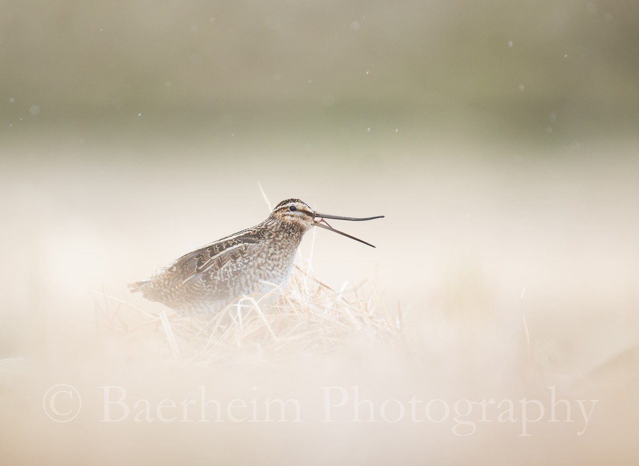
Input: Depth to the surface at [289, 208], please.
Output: I'd estimate 81 centimetres.
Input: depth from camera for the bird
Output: 80 centimetres, roughly.
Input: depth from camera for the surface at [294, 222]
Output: Roughly 81 centimetres.
